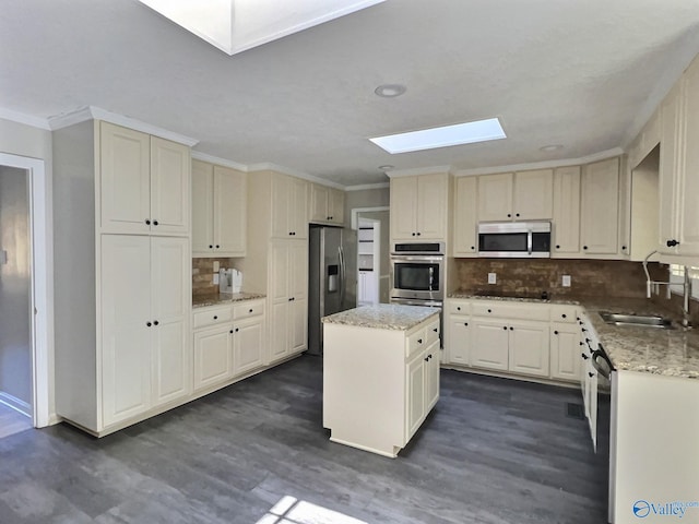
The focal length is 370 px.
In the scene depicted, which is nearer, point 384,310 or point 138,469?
point 138,469

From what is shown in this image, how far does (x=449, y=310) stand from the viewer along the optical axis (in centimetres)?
422

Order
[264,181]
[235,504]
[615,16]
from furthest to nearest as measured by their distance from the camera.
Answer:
[264,181]
[235,504]
[615,16]

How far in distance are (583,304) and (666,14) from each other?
8.68 ft

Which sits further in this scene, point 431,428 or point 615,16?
point 431,428

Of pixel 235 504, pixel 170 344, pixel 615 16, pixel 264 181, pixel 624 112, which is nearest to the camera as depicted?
pixel 615 16

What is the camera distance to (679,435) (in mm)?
1630

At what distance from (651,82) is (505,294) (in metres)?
2.73

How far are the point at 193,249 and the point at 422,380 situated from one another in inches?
97.1

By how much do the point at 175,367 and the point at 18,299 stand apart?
1.40 metres

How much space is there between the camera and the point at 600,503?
202 centimetres

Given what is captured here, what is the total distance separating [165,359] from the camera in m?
3.10

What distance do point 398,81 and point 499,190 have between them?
255cm

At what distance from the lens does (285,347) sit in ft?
14.8

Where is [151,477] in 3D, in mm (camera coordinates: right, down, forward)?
(-1199, 1305, 2252)

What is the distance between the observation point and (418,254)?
14.3ft

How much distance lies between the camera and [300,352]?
481 centimetres

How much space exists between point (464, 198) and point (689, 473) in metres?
3.24

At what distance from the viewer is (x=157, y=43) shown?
1715 millimetres

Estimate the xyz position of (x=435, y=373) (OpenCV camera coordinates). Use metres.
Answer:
(0.71, 0.93, 3.10)

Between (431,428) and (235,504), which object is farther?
(431,428)

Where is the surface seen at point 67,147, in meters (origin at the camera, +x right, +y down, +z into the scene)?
(-2.10, -0.85, 2.77)

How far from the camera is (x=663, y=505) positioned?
1.63m
